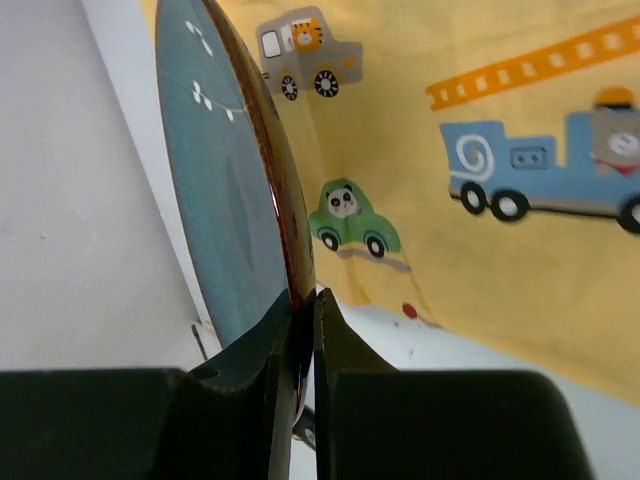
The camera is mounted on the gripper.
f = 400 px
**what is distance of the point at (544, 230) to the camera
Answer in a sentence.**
From where the picture was taken, the point at (544, 230) is about 7.6 in away.

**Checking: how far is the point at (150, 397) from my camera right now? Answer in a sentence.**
Measured from the camera, the point at (150, 397) is 1.3 in away.

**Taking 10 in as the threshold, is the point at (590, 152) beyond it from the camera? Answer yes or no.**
No

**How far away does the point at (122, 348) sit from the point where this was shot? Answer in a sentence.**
The estimated depth of the point at (122, 348) from the camera is 29.1 in.

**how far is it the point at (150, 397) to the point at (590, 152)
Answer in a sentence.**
A straight line from the point at (150, 397) to the point at (590, 152) would be 7.5 in long.

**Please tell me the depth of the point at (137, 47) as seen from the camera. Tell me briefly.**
The point at (137, 47) sits 19.4 in from the camera.

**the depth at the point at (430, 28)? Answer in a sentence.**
In camera coordinates, the point at (430, 28) has a depth of 7.6 in.

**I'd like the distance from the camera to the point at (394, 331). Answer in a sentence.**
The camera sees the point at (394, 331) at a depth of 12.8 in.

